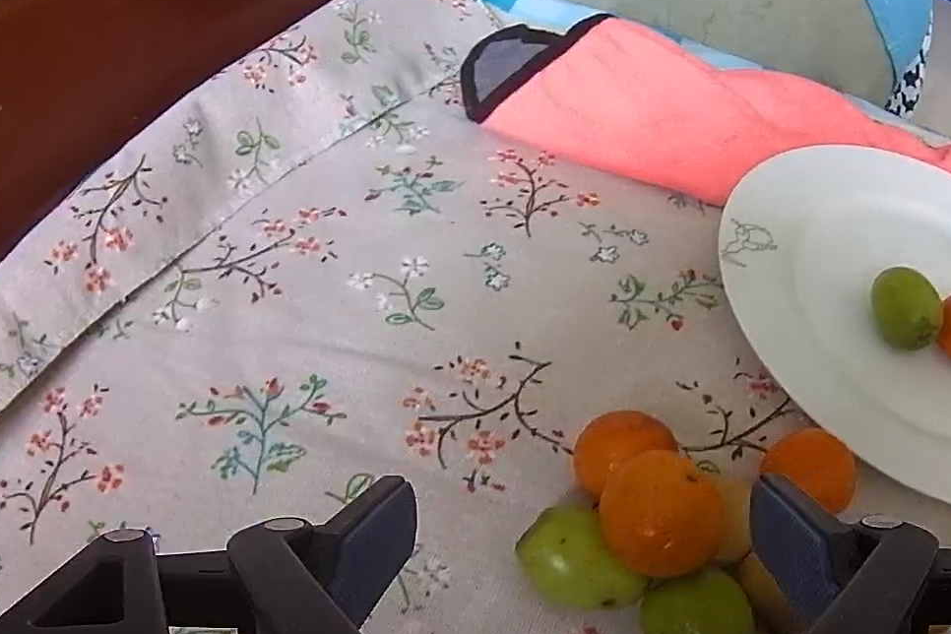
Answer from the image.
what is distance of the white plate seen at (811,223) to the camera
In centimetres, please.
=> 31.7 centimetres
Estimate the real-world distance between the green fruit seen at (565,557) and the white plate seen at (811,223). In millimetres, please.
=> 198 millimetres
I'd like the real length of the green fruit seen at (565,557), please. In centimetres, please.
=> 3.1 centimetres
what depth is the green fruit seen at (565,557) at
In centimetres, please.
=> 18.5 centimetres
